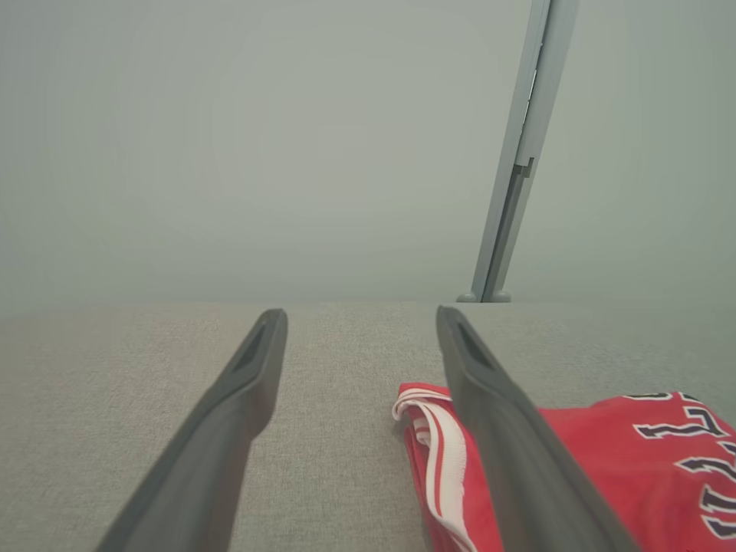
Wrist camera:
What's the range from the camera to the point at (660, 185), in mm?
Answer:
720
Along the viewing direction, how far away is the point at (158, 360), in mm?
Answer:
313
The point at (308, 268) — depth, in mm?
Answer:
688
